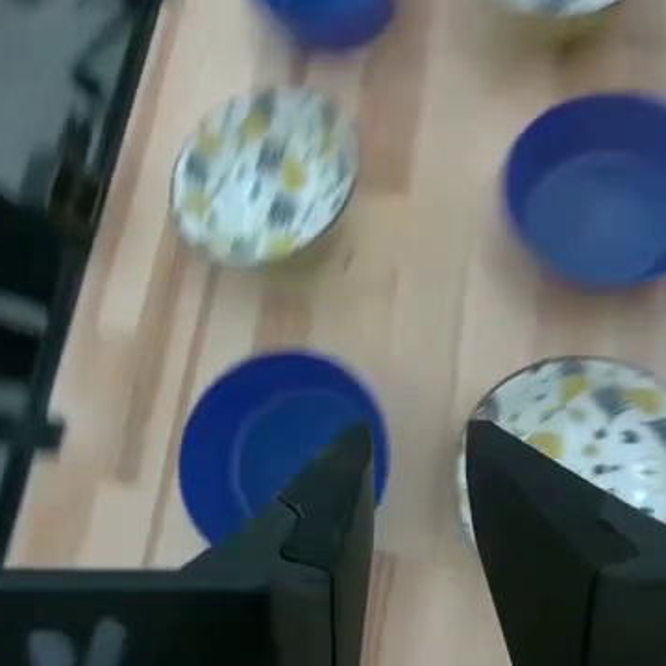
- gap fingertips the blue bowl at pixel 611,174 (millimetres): 317
